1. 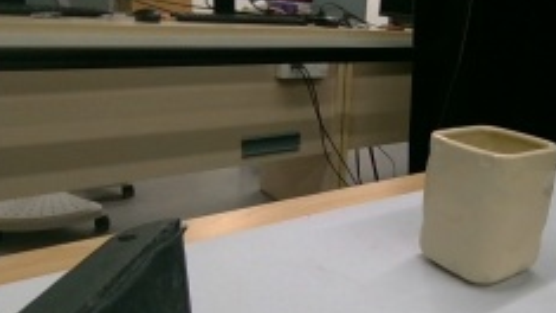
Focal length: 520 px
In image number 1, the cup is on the right.
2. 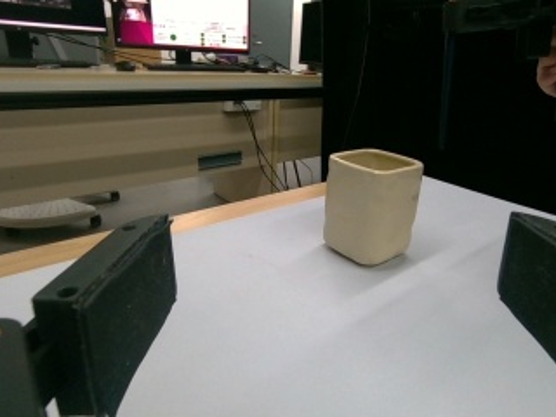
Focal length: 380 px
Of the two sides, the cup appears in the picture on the right.
